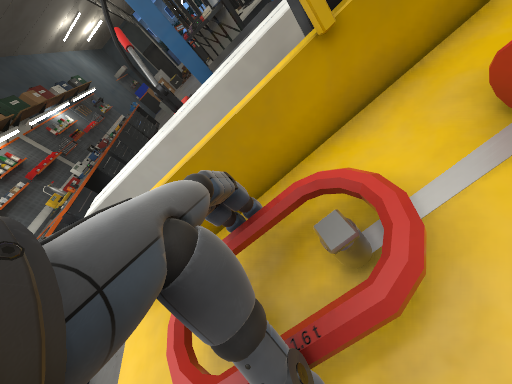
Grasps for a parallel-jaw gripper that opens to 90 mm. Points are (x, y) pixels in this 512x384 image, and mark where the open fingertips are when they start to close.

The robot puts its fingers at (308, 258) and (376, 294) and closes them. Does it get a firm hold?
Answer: No

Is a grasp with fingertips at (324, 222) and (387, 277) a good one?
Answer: Yes

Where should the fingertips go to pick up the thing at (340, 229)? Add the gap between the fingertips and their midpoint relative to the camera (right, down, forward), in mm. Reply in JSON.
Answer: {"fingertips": [[323, 267], [378, 225]], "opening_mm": 46, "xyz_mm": [63, 37, 147]}

